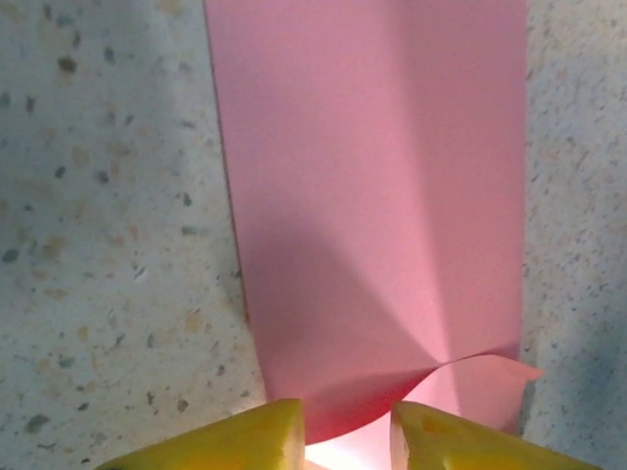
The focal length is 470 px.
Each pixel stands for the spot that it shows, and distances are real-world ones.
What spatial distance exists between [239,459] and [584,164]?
16.5 cm

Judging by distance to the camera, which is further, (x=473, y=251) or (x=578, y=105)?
(x=578, y=105)

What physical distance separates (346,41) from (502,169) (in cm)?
6.7

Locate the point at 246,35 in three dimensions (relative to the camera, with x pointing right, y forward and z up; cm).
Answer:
(-1.3, 9.1, 3.8)

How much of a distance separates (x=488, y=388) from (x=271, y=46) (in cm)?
12.5

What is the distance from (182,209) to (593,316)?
18.3cm

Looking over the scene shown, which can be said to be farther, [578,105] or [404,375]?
[578,105]

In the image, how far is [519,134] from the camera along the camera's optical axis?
0.479 feet

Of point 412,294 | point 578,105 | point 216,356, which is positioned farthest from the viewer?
point 578,105

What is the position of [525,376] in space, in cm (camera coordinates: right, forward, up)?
(7.7, 16.5, -5.2)

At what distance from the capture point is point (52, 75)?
0.07 m

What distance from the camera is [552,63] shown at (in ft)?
0.50

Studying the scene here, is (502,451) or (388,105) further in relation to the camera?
(388,105)

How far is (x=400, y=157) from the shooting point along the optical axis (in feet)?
0.39

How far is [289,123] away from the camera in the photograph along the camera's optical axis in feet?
0.32

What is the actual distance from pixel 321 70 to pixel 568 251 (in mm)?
126

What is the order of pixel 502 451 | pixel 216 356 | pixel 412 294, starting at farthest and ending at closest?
pixel 412 294, pixel 216 356, pixel 502 451

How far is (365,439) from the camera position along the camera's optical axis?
12.1 centimetres

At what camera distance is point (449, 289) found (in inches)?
5.29

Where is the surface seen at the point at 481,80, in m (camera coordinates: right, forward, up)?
(0.048, 0.133, 0.044)

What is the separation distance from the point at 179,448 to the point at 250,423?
1.3 centimetres

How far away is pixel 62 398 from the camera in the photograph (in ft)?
0.26

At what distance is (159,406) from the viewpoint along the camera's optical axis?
8.9cm
